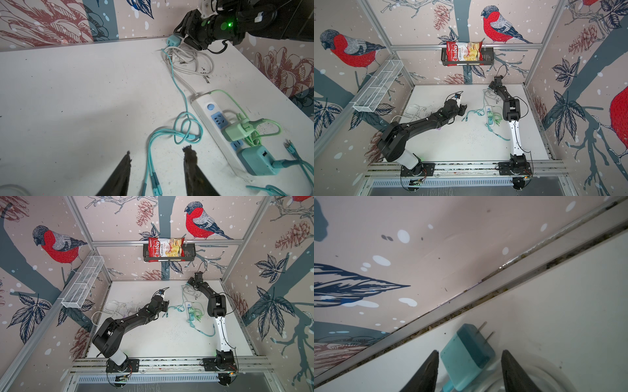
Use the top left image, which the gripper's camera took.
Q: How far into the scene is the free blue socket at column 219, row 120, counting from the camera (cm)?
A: 26.8 centimeters.
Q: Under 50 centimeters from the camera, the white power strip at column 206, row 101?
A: yes
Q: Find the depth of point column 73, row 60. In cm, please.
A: Close to 30.7 centimeters.
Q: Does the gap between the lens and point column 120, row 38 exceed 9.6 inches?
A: yes
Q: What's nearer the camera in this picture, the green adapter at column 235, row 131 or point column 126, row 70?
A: It looks like the green adapter at column 235, row 131 is nearer.
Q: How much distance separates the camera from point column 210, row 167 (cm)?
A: Point column 210, row 167 sits about 23.6 centimeters away.
